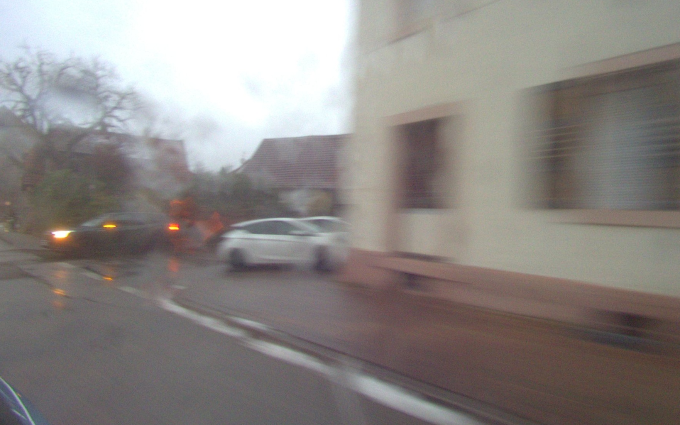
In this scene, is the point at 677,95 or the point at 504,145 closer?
the point at 677,95

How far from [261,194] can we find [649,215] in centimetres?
2049

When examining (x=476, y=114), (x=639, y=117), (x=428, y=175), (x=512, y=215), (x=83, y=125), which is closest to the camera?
(x=639, y=117)

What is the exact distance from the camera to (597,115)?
4.68 m

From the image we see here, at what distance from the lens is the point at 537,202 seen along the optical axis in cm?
505

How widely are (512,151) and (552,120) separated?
0.61 meters

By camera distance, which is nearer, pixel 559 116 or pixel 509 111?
pixel 559 116

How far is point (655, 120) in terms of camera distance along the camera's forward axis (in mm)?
4196

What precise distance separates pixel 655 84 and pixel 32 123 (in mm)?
31332

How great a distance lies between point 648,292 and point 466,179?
2511 millimetres

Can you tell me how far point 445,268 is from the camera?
6248 millimetres

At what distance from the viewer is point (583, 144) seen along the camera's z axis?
467cm

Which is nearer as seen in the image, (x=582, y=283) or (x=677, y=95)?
(x=677, y=95)

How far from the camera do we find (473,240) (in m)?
5.73

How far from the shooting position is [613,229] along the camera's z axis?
4.45m

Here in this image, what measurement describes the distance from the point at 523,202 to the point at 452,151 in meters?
1.36

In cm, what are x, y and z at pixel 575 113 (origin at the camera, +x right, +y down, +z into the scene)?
(280, -114, 470)

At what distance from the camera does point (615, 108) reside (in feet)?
15.2

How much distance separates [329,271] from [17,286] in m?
7.02

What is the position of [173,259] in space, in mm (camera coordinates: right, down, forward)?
(-8144, 2220, 18584)

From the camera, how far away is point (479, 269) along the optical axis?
5.61 metres

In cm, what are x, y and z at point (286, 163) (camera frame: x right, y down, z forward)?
(-534, -467, 3798)

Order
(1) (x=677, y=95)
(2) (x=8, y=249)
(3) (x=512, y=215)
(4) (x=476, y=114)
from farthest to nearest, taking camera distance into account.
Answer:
1. (2) (x=8, y=249)
2. (4) (x=476, y=114)
3. (3) (x=512, y=215)
4. (1) (x=677, y=95)
